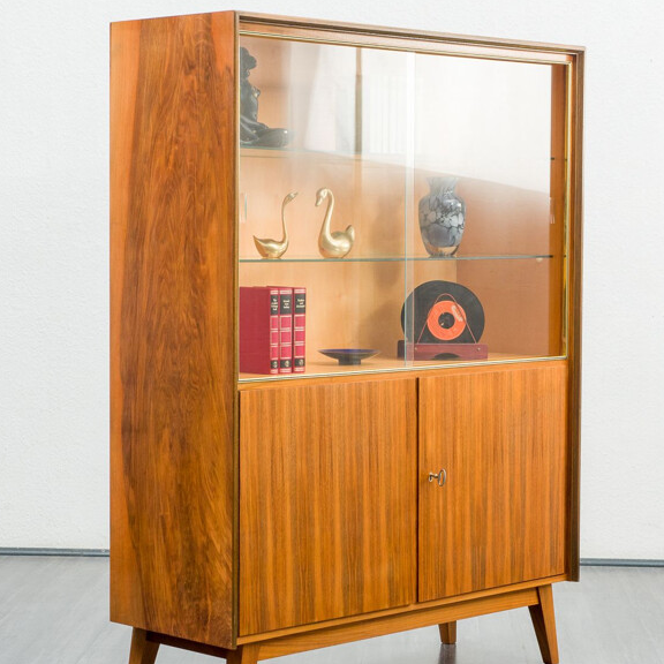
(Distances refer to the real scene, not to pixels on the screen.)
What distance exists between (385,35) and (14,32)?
6.54 ft

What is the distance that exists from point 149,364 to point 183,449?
0.71ft

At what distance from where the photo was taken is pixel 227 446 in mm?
2711

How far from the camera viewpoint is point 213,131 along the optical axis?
270cm

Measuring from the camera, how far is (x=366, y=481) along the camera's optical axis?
2936mm

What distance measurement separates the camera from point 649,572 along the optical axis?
4349 mm

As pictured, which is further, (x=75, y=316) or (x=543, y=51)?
(x=75, y=316)

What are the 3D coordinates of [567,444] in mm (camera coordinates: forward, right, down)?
(3338, 656, 313)

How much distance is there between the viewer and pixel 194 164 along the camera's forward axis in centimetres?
273

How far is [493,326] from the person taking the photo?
328 cm

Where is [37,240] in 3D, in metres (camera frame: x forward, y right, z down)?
(4.47, -1.09, -0.34)

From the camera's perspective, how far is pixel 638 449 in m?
4.45

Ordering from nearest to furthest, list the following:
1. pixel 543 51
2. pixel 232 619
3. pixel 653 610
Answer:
pixel 232 619, pixel 543 51, pixel 653 610

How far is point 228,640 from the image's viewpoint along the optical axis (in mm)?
2720

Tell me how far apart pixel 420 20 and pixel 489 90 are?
1267mm

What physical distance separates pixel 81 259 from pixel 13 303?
0.30m

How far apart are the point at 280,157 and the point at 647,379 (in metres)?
2.08

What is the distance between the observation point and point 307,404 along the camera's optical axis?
2836 mm

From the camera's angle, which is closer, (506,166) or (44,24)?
(506,166)

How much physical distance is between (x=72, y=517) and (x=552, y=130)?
2342mm

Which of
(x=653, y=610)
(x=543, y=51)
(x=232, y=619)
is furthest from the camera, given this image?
(x=653, y=610)

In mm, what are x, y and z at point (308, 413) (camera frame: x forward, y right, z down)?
(2839, -56, 192)

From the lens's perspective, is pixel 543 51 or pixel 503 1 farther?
pixel 503 1
